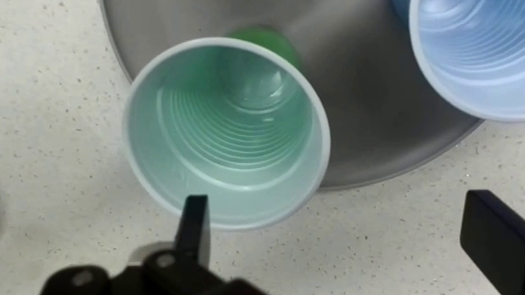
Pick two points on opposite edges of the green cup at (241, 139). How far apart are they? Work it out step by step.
Physical span ≈ 9.1 cm
Endpoints: (128, 97), (326, 170)
Span in the image = √((326 - 128)² + (170 - 97)²) = 211 px
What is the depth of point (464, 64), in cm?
23.3
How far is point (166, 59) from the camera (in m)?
0.193
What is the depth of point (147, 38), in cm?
30.7
